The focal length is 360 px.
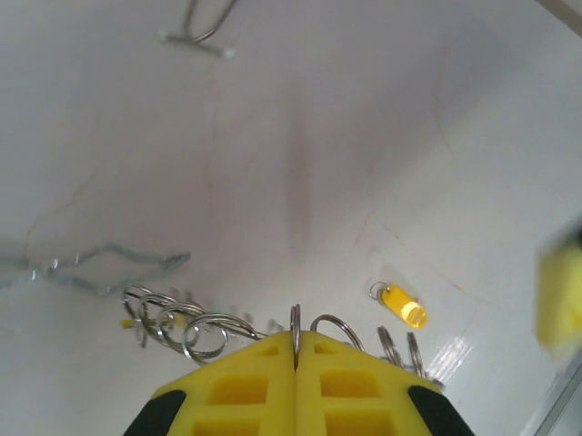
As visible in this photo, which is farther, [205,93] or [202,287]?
[205,93]

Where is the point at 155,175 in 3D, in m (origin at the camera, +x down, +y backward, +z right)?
(-0.040, -0.341, -0.130)

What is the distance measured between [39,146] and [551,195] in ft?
1.766

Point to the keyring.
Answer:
(296,320)

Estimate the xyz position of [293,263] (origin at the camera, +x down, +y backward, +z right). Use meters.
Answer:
(0.043, -0.330, 0.002)

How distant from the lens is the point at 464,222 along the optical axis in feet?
1.221

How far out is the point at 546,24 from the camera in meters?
0.506

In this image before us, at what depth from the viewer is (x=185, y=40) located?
1.309ft

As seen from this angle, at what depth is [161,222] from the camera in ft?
1.069

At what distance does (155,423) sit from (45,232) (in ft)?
1.040

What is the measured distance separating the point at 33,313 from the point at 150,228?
0.366ft

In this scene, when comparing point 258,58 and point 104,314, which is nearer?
point 104,314

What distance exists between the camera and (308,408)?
0.060m

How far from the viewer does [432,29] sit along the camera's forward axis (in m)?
0.468

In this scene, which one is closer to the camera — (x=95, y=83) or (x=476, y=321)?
(x=476, y=321)

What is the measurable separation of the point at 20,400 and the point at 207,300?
15.1 cm

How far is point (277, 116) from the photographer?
0.384 m

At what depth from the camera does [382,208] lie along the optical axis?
1.195ft
